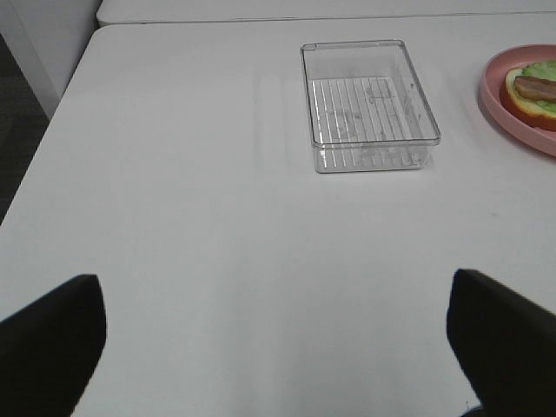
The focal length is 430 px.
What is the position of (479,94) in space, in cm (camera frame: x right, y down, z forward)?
(26.4, -12.4, 56.4)

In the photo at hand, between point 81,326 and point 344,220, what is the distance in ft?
1.152

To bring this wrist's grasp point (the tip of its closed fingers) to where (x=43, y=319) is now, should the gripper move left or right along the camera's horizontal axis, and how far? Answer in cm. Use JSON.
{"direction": "left", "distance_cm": 4.9}

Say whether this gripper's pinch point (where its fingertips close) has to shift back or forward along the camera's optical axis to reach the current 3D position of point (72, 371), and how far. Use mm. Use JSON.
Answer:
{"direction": "back", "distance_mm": 18}

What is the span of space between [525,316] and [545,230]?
0.396 meters

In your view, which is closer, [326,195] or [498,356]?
[498,356]

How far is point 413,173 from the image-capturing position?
18.82 inches

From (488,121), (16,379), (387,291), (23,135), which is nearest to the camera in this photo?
(16,379)

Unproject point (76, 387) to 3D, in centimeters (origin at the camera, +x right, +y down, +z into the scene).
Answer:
(-4.8, 4.8, 10.4)

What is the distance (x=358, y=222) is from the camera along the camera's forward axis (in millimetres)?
436

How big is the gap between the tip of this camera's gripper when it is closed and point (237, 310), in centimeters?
26.8

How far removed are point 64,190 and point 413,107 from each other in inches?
16.03

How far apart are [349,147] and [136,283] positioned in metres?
0.247

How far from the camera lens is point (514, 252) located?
0.410m

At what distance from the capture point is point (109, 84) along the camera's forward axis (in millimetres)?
590

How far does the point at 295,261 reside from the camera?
407 millimetres

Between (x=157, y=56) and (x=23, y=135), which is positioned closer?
(x=157, y=56)

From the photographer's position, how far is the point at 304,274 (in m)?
0.398

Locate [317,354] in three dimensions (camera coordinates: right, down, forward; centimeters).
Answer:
(3.3, 13.5, 35.1)

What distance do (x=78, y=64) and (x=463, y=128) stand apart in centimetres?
53.4

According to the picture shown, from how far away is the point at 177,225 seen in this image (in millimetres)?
437

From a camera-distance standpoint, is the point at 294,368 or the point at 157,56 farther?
the point at 157,56

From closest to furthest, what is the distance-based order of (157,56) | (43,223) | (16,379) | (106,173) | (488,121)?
1. (16,379)
2. (43,223)
3. (106,173)
4. (488,121)
5. (157,56)

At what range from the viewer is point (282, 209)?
0.448m

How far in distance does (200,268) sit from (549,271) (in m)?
0.322

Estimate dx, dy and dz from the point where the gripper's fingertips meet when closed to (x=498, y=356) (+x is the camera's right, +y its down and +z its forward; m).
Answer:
(0.051, 0.006, -0.022)

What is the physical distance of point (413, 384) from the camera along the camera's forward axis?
0.335 meters
